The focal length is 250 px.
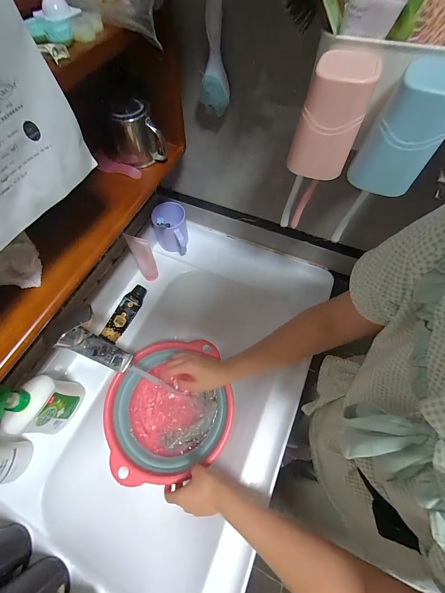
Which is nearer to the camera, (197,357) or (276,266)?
(197,357)

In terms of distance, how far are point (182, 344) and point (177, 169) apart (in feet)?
1.33

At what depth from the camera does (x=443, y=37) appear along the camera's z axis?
0.24 meters

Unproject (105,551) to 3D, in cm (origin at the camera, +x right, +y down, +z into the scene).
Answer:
(-21.3, 45.7, 44.8)

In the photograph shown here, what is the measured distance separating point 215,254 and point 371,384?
468 mm

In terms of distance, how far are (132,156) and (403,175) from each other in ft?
1.30

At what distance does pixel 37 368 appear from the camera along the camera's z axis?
18.70 inches

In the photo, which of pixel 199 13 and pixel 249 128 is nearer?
pixel 199 13

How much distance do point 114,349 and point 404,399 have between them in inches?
16.86

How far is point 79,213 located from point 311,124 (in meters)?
0.33

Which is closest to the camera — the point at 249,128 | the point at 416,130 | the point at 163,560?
the point at 416,130

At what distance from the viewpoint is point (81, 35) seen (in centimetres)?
26.7

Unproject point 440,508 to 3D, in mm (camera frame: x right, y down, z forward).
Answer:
(165, 161, 204)

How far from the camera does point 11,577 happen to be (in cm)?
34.8

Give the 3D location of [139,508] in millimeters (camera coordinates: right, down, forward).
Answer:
(-185, 465, 550)

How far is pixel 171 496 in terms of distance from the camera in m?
0.44

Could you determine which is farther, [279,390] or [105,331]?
[105,331]

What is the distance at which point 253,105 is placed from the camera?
1.239 ft

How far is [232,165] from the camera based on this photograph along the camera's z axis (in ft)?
1.69

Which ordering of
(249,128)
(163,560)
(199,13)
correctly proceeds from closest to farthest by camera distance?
(199,13)
(249,128)
(163,560)

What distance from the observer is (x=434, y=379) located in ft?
0.78

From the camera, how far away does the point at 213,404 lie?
586 mm

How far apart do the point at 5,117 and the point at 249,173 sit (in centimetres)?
41.6
